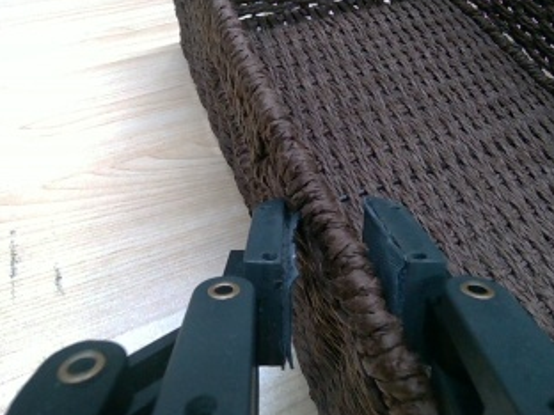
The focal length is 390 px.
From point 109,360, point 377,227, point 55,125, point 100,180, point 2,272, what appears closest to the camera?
point 109,360

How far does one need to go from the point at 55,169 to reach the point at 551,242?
0.290 metres

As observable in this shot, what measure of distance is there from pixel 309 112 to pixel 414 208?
0.091m

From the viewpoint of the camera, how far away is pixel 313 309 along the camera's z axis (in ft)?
0.377

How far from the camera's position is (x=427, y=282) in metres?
0.075

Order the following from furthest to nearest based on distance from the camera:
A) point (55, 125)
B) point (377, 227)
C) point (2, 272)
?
1. point (55, 125)
2. point (2, 272)
3. point (377, 227)

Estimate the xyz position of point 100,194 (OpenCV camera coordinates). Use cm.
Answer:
(-10.4, -0.8, 23.0)

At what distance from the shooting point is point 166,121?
26.5cm

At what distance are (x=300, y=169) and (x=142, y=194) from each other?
0.159 meters

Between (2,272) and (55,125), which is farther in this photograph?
(55,125)

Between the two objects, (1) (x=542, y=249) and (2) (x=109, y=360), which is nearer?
(2) (x=109, y=360)

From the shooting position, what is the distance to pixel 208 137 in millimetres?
258

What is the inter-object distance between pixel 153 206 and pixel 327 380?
5.76 inches

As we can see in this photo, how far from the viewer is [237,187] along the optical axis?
0.775 feet

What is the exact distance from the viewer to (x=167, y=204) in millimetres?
227

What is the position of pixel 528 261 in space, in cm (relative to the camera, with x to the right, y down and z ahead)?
(13.2, 2.8, 19.8)

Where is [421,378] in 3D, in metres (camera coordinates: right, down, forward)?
(0.026, 0.031, 0.069)

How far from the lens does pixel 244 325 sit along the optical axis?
62mm

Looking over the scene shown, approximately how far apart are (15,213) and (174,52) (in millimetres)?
168

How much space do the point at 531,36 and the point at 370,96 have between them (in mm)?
132

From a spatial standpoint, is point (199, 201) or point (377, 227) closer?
point (377, 227)

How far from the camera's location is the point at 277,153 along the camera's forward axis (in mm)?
106

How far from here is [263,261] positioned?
7.6cm
